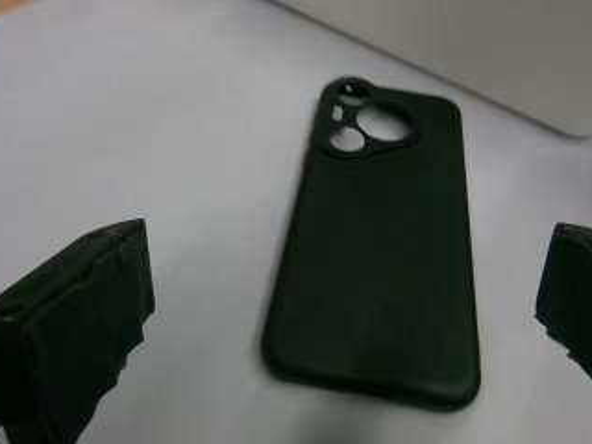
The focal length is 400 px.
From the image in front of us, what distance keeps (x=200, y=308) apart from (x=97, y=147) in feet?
0.342

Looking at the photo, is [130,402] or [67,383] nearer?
[67,383]

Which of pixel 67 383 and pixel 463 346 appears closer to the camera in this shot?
pixel 67 383

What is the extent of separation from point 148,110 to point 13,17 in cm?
13.5

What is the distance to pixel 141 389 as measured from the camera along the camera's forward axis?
0.452ft

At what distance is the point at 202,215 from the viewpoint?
18.0 centimetres

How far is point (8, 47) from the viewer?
246 mm

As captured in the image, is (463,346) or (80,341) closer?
(80,341)

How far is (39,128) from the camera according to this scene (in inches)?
8.16

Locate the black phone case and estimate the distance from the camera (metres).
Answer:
(378, 250), 0.162 metres

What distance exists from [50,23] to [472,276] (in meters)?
0.293

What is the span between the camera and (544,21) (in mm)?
186

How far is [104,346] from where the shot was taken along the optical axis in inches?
2.90

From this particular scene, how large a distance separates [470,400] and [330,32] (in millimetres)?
235

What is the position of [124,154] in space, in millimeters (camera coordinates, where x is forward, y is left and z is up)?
(199, 84, 33)

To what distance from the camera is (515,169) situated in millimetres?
205

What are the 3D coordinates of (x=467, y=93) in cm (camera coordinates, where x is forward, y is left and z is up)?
(23.9, -10.4, 7.8)

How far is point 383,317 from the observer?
146 millimetres
